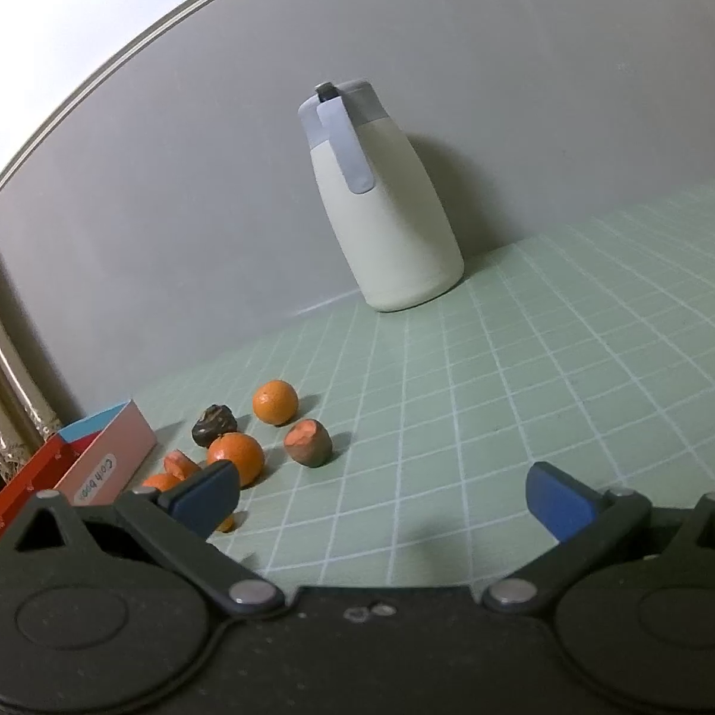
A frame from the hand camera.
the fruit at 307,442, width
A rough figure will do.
I'd estimate 3 centimetres.
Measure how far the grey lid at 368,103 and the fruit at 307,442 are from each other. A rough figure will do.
Estimated: 36 centimetres.
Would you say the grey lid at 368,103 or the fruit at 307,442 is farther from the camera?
That would be the grey lid.
